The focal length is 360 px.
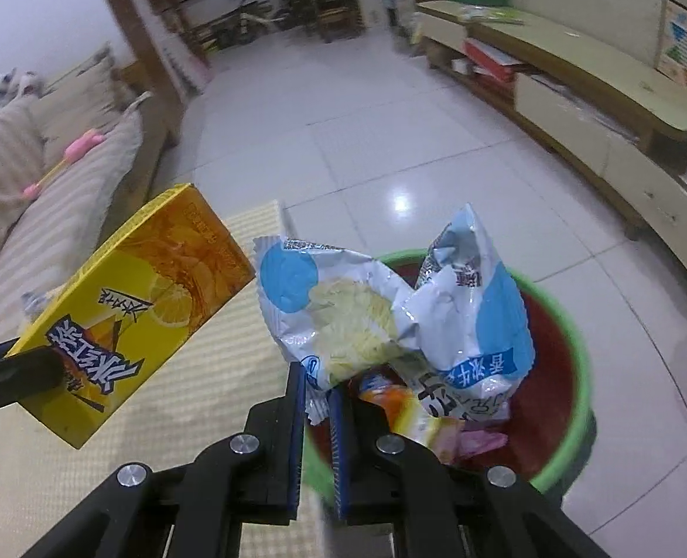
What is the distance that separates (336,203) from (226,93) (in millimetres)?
1754

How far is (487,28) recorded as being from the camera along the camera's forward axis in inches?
41.61

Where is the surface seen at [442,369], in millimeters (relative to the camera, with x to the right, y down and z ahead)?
(23, 21, 79)

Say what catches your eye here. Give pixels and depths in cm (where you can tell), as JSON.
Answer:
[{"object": "crumpled blue-and-white snack wrapper", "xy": [374, 314]}, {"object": "low TV cabinet", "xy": [579, 92], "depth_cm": 80.5}, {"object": "carton", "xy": [140, 314], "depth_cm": 13.4}]

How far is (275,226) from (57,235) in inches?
29.43

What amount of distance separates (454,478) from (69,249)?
0.955 meters

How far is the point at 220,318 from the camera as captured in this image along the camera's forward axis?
0.368 m

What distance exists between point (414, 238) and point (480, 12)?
41.30 inches

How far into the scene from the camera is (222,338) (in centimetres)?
35.0

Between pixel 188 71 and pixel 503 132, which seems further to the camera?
pixel 188 71

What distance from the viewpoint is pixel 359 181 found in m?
1.200

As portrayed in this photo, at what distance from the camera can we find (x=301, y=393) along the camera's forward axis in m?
0.095

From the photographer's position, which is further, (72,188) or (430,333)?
(72,188)

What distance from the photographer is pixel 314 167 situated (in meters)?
1.317

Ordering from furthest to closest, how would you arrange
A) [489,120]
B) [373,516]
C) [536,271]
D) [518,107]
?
[489,120]
[518,107]
[536,271]
[373,516]

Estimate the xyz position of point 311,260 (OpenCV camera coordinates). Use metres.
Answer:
(-0.010, -0.006, 0.110)

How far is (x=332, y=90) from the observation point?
1.795 m

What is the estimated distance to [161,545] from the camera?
0.054 metres
